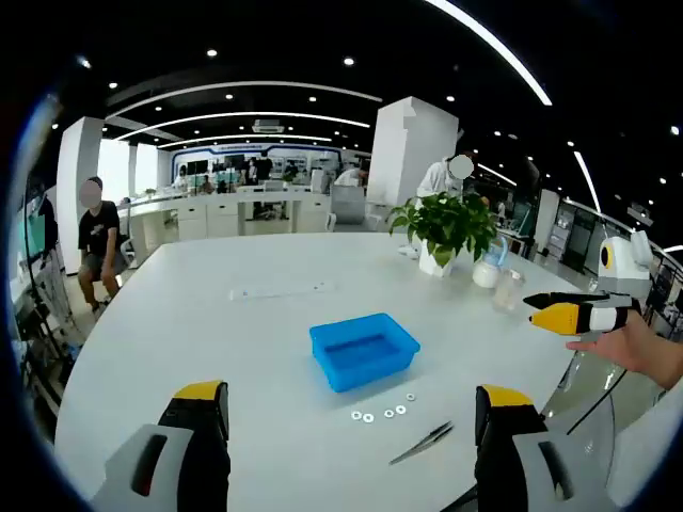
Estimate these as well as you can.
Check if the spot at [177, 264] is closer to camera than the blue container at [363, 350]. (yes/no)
No.

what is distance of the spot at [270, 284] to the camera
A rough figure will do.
64 centimeters, roughly.

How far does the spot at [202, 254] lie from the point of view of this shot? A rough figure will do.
79 centimeters, roughly.

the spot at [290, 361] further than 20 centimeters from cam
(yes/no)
Yes.

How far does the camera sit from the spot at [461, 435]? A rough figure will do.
Roughly 26 centimeters from the viewpoint.

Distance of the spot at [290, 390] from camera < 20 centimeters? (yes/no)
No.

